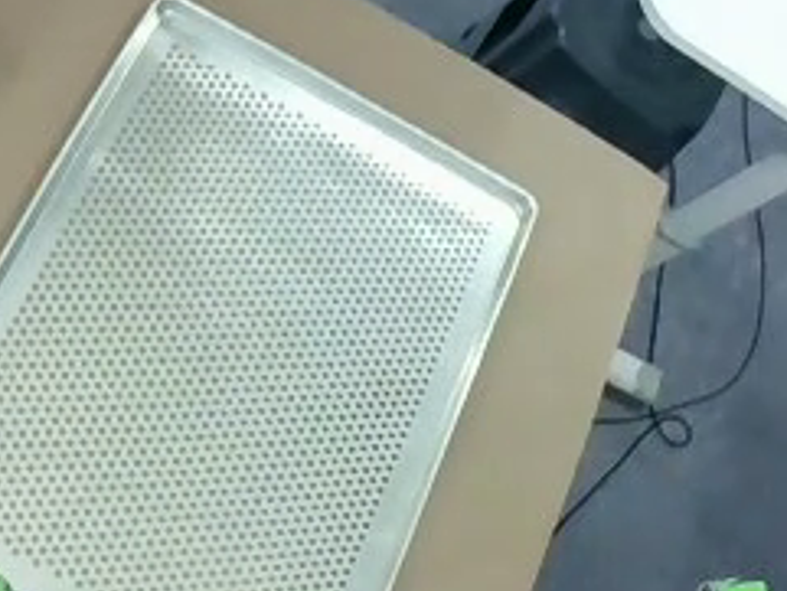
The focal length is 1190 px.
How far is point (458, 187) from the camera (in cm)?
82.9
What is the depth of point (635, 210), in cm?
87.8
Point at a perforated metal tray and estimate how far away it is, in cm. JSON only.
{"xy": [184, 419], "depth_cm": 71.7}
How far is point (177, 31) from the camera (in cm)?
79.2
